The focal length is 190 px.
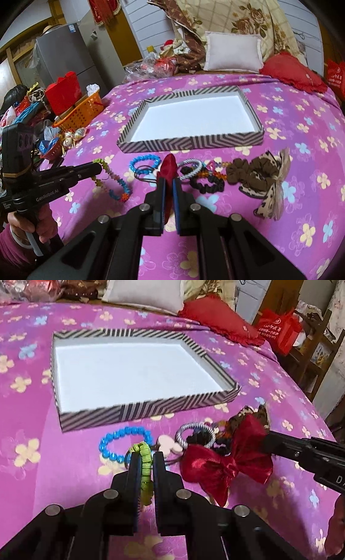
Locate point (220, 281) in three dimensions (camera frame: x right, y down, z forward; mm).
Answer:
(303, -780, 840)

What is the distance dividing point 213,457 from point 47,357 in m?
0.333

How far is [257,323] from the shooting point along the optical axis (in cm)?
122.8

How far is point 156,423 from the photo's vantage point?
0.273m

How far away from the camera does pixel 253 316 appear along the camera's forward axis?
3.924 feet

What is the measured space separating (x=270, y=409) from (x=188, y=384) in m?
0.230

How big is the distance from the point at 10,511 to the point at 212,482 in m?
0.228

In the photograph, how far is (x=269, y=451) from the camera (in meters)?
0.165

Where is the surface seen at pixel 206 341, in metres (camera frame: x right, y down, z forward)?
(0.122, -0.263, 0.594)

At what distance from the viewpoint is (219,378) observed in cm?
39.9

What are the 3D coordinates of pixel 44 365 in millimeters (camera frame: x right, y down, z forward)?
(-229, -98, 269)

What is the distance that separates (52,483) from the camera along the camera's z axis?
163mm

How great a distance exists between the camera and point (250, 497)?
0.238m

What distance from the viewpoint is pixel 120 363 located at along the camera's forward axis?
0.338m

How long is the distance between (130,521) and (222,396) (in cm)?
30.3

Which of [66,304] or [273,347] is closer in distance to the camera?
[66,304]

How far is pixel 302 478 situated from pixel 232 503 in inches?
7.97

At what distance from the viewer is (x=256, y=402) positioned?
424 millimetres

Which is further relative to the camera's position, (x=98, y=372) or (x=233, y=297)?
(x=233, y=297)

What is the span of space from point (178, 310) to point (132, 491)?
929 mm

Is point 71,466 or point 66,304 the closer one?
point 71,466

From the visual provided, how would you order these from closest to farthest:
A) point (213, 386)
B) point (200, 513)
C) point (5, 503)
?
point (200, 513) < point (5, 503) < point (213, 386)

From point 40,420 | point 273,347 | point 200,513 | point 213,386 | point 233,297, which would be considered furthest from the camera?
point 273,347
